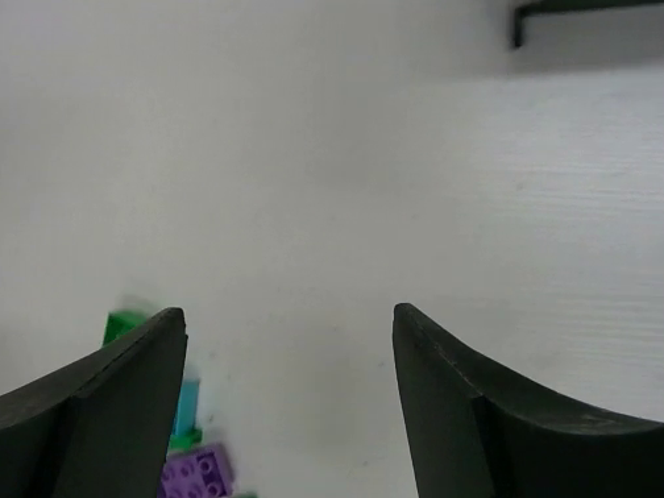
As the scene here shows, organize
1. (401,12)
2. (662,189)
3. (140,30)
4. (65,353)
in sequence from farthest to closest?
(65,353) → (140,30) → (401,12) → (662,189)

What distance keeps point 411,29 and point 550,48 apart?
0.256 ft

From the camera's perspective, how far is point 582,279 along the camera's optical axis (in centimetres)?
28.4

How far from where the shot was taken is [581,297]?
28.5 cm

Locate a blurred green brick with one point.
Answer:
[125, 323]

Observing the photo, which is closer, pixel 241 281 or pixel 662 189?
pixel 662 189

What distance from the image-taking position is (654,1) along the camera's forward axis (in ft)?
0.868

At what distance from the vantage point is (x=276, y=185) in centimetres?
33.8

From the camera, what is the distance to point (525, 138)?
29.2 cm

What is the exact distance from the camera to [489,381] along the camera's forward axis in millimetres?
90

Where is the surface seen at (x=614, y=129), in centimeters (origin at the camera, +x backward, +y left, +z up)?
(-27.9, -14.8, 6.3)

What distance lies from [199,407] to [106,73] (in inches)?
10.03

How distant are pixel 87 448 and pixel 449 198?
25.6 centimetres

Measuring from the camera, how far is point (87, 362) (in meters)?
0.099

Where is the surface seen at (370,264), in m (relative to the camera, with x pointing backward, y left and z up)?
(-0.320, -0.023, -0.009)

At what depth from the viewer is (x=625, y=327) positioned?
0.915ft

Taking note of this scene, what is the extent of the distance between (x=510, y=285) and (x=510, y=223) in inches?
1.36

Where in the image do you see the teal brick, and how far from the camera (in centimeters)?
(189, 405), 34.6 centimeters

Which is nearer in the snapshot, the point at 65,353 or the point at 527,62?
the point at 527,62

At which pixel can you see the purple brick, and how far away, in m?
(194, 478), 0.339 m
